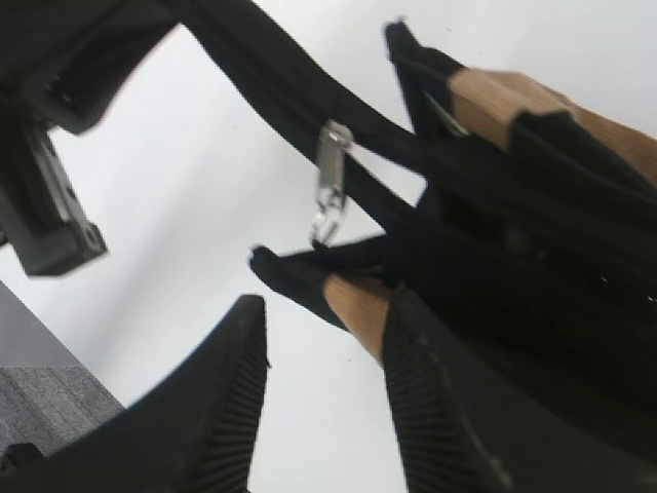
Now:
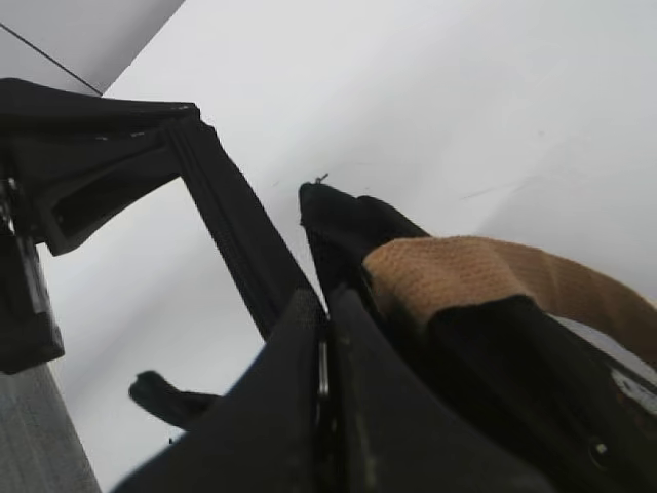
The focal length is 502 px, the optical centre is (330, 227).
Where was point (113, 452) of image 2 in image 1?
hidden
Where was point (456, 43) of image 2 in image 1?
out of view
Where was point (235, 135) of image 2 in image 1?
[208, 85]
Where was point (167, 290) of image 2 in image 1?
[177, 237]
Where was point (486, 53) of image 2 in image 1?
out of view
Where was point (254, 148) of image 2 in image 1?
[229, 93]
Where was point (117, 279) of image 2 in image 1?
[125, 241]
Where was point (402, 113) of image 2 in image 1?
[361, 31]
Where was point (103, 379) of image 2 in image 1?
[134, 329]
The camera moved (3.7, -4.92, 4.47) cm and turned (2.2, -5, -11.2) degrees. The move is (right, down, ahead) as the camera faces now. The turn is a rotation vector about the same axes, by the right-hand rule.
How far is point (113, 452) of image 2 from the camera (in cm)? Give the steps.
In image 1: hidden, so can't triangulate
Depth ≈ 39.7 cm
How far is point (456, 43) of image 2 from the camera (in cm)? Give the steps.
In image 1: out of view, so can't triangulate
Depth ≈ 36.8 cm
